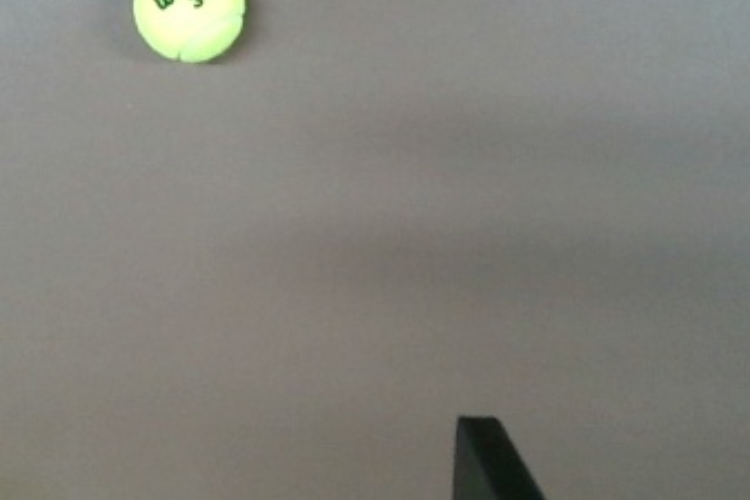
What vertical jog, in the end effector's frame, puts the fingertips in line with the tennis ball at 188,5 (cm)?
up 11.0 centimeters
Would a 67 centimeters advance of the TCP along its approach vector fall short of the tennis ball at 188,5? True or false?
false
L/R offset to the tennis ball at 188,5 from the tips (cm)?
left 3.1 centimeters
